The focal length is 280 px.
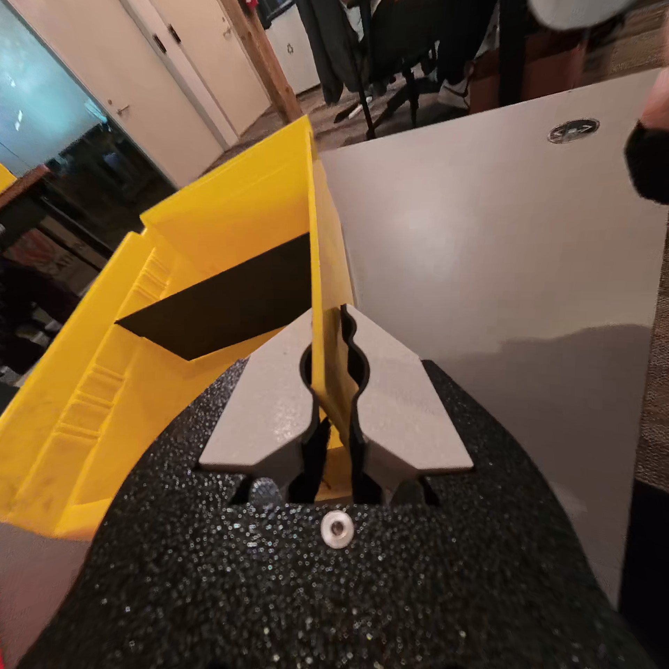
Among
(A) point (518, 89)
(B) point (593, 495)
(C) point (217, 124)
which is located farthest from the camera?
(C) point (217, 124)

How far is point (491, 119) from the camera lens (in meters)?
0.310

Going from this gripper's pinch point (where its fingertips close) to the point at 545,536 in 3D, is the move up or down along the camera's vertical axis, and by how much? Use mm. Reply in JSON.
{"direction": "down", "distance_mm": 53}

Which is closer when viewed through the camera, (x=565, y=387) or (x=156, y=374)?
(x=565, y=387)

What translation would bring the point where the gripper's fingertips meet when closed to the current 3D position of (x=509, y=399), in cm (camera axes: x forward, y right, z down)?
(0.0, 9.4, 5.0)

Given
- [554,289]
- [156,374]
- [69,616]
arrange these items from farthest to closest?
[156,374] > [554,289] > [69,616]

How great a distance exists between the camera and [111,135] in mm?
3032

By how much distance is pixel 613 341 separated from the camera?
0.146m

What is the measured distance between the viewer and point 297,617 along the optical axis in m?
0.040

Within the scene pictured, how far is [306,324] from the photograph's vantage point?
11.4cm

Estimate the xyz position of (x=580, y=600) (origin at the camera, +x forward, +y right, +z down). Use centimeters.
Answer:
(4.5, 3.9, 4.3)

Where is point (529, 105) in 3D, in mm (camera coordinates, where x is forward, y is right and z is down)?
(293, 204, -239)

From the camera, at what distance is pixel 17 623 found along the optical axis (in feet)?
0.690

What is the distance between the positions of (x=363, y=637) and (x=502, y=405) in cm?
14.3

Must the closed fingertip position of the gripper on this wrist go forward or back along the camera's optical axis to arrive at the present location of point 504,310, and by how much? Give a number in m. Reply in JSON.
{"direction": "forward", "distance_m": 0.030}

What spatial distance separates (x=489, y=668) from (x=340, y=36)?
2099 millimetres

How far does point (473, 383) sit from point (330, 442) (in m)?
0.098

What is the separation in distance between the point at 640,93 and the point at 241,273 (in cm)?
36.2

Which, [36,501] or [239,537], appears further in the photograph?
[36,501]

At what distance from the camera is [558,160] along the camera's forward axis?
233mm

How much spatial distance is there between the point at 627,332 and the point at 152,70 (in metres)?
4.751

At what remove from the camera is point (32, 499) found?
0.158m

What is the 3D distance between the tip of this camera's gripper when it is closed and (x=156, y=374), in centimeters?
19.2

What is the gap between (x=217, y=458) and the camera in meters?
0.065

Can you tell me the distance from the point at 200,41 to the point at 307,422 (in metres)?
5.179

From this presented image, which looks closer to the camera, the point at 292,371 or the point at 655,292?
the point at 292,371

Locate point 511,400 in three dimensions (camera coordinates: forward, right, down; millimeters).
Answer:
(152, 95, 35)
